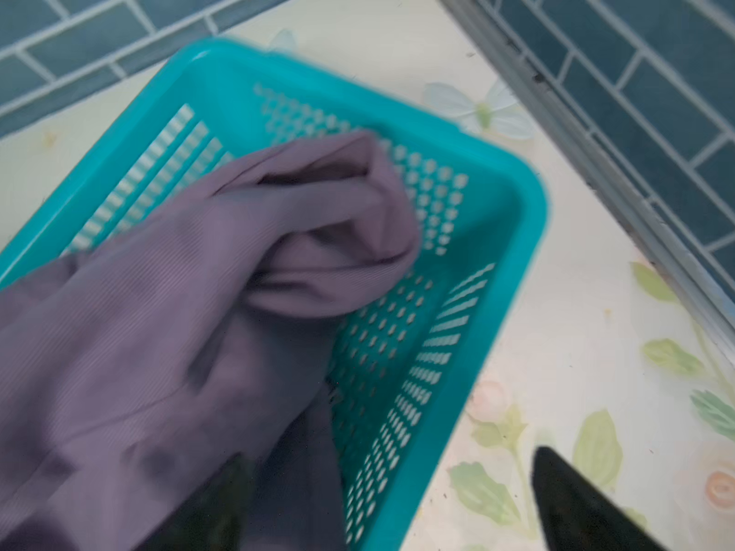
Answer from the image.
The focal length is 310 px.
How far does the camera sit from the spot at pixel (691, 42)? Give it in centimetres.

22.1 centimetres

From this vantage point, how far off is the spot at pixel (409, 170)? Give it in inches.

8.0 inches

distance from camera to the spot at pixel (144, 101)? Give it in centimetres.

20.8 centimetres

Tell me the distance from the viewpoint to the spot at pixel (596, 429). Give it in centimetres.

21.5 centimetres

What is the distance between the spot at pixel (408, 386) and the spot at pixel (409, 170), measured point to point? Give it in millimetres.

133 millimetres

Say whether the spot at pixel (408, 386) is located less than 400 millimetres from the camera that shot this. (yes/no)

Yes

